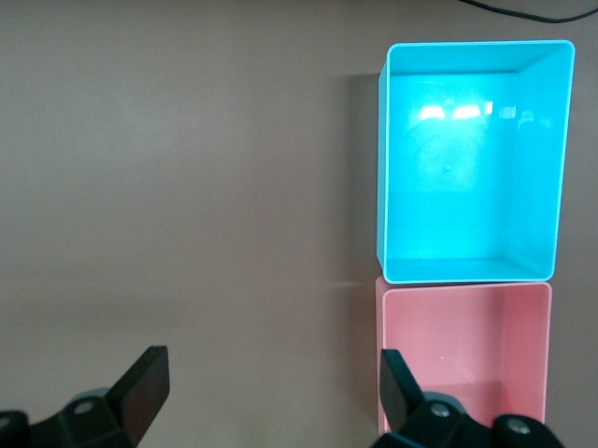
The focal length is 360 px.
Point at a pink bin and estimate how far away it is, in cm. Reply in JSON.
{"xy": [472, 341], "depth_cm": 62.2}
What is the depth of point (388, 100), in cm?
47.2
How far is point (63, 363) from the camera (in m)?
0.636
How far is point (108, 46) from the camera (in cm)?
55.9
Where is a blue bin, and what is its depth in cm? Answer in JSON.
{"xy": [474, 117], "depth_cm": 56.9}
